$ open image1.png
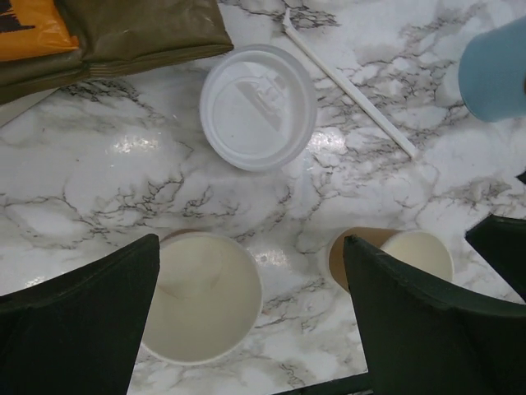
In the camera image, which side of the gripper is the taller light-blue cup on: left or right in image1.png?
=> right
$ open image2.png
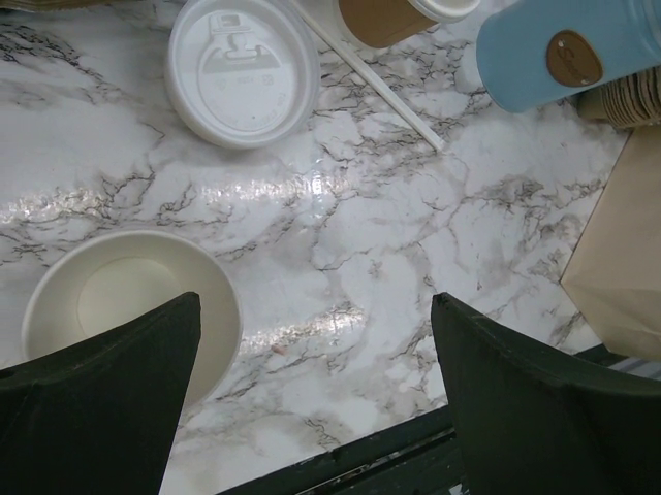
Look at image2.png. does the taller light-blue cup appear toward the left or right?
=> right
